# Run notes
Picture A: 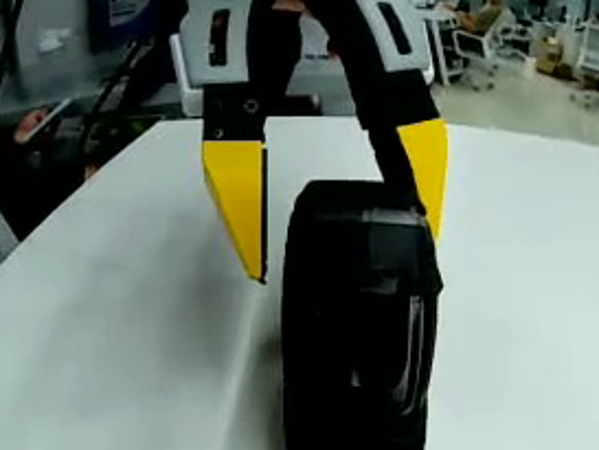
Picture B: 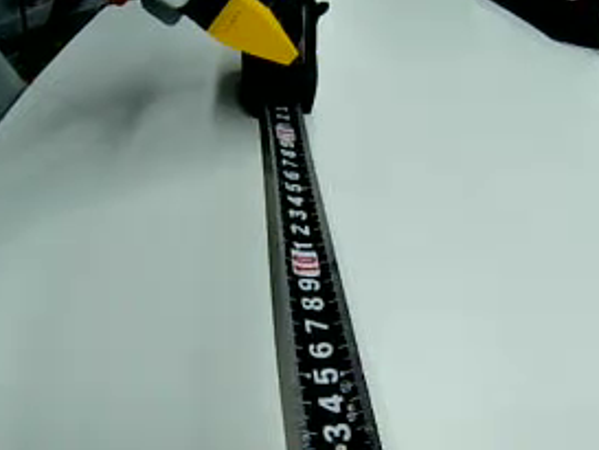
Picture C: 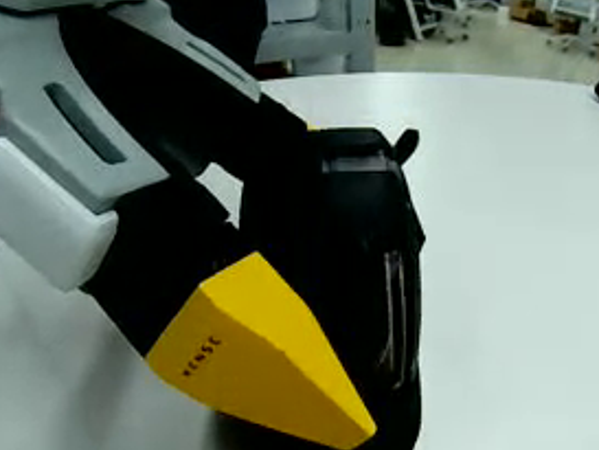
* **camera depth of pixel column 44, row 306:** 220 mm
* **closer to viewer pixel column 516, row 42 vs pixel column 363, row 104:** pixel column 363, row 104
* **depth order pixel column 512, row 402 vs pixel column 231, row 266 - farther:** pixel column 512, row 402
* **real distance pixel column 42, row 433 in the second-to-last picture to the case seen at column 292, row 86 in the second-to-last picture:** 223 mm
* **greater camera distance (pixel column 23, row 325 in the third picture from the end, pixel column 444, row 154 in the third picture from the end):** pixel column 23, row 325 in the third picture from the end
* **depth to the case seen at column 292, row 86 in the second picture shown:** 272 mm
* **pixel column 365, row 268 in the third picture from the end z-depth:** 124 mm
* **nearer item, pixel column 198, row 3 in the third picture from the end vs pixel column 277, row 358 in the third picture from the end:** pixel column 198, row 3 in the third picture from the end
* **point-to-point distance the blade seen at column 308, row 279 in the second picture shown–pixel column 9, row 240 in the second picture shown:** 166 mm
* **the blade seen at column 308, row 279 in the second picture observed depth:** 173 mm
